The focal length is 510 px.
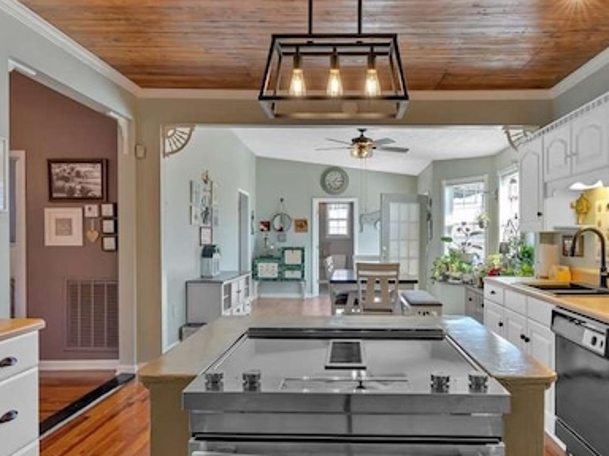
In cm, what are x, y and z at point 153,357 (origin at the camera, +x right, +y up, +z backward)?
(-137, -119, -471)

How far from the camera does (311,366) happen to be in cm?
156

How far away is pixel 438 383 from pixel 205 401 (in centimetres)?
59

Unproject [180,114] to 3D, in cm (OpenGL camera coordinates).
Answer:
(-113, 103, -479)

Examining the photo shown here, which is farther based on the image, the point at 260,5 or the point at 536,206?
the point at 536,206

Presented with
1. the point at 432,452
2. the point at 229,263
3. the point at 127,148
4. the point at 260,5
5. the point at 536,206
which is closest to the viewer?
the point at 432,452

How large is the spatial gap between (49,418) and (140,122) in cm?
259

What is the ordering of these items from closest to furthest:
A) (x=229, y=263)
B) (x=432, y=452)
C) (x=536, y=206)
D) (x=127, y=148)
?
1. (x=432, y=452)
2. (x=536, y=206)
3. (x=127, y=148)
4. (x=229, y=263)

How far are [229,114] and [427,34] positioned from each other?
82.2 inches

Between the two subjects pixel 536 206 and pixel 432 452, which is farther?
pixel 536 206

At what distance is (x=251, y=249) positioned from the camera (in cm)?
1014

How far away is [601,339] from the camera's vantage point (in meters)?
2.24

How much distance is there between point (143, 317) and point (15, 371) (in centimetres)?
281

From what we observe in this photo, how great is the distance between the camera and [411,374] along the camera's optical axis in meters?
1.44

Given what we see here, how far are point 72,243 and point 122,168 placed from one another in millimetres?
850

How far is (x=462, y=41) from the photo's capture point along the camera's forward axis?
3.42 m

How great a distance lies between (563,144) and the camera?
3.48 m

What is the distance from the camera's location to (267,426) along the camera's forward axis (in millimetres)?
1302

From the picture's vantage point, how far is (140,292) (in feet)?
15.6

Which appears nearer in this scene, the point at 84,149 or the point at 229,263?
the point at 84,149

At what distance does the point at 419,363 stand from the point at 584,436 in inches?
61.3

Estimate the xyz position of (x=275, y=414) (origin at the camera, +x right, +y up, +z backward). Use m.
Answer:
(-0.07, -0.48, -1.29)

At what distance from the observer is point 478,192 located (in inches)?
292
